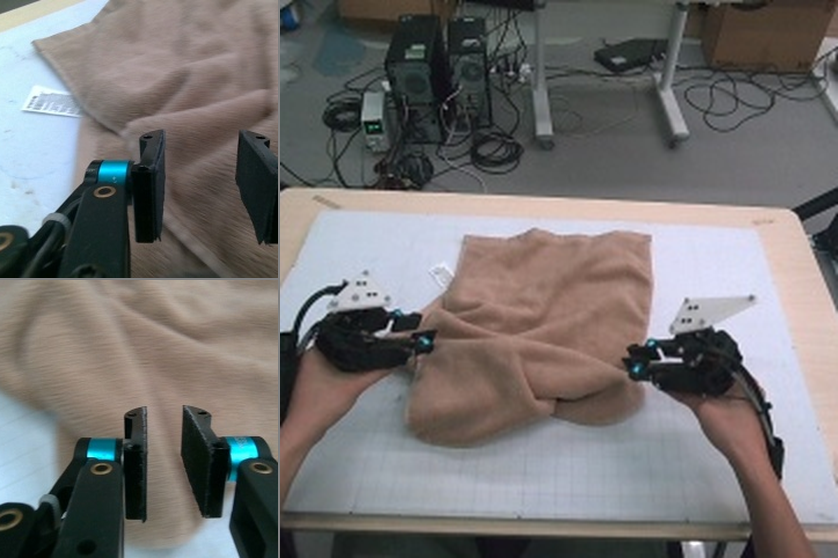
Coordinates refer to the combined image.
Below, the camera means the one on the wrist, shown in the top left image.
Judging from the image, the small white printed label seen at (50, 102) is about 4.5 cm long.
